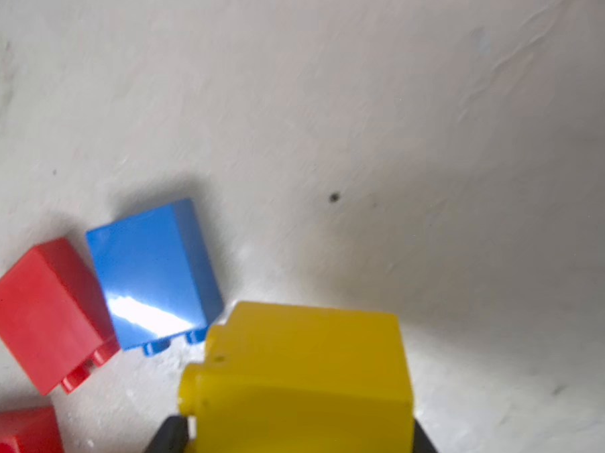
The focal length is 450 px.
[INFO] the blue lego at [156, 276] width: 3.6 centimeters.
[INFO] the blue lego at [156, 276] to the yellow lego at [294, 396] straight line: 7.9 centimeters.
